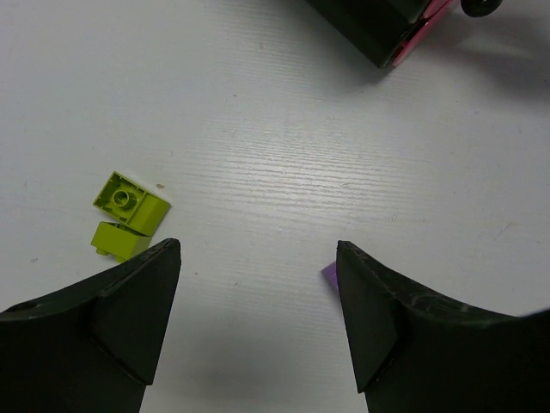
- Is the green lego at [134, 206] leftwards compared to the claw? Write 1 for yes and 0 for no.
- 1
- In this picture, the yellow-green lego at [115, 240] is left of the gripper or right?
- Left.
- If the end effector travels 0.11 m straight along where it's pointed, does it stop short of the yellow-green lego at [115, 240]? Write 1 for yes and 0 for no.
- 0
